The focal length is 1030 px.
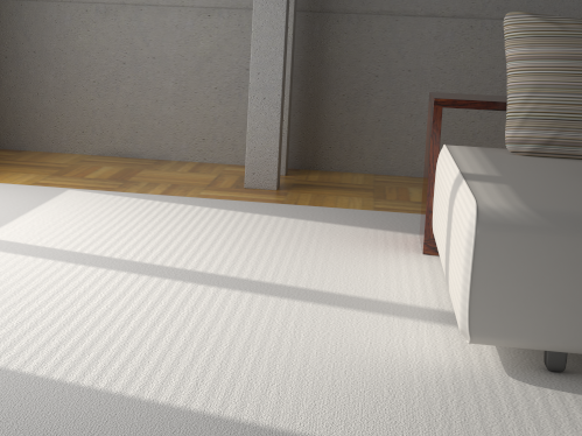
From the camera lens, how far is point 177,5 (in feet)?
23.2

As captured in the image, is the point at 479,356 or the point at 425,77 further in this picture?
the point at 425,77

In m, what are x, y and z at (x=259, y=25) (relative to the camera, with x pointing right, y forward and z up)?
(-0.19, 6.10, 1.15)

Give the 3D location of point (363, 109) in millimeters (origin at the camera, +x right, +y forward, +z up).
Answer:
(490, 7100, 748)

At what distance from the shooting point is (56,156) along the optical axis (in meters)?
7.13

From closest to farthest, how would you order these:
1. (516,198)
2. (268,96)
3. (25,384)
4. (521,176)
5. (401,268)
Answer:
1. (25,384)
2. (516,198)
3. (521,176)
4. (401,268)
5. (268,96)

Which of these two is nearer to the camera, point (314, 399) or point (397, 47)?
point (314, 399)

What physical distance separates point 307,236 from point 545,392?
2064 mm

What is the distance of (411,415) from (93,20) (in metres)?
4.97

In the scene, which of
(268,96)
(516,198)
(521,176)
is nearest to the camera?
(516,198)

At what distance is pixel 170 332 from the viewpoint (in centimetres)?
343

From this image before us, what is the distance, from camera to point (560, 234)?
3.15m

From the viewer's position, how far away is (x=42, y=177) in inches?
246

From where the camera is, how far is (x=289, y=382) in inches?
120

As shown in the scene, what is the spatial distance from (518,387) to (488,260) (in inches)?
14.9

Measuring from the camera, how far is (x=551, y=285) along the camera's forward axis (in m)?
3.18

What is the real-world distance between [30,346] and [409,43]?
4.42 m

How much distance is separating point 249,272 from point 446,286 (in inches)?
31.3

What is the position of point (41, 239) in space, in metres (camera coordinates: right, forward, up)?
(-1.13, 4.61, -0.10)

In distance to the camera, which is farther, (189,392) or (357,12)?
(357,12)

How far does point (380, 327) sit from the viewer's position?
366 centimetres

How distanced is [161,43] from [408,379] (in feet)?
14.7

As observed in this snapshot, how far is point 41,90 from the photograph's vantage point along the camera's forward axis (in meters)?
7.25
